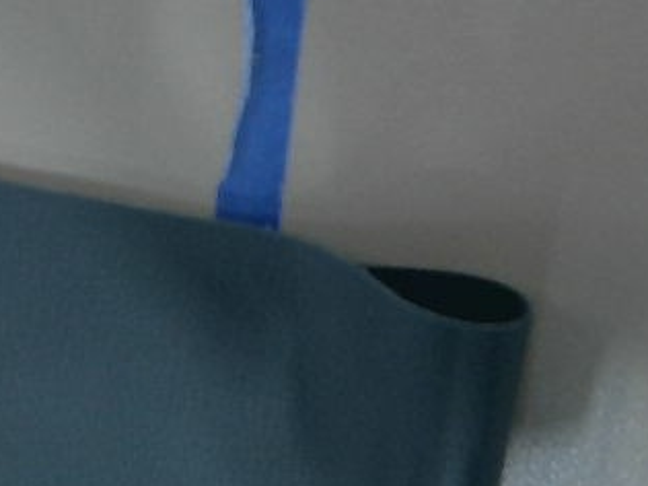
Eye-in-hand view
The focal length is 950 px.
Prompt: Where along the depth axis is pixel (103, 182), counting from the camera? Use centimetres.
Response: 15.3 cm

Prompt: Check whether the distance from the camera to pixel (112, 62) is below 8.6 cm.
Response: no

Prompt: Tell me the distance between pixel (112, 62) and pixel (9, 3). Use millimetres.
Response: 18 mm

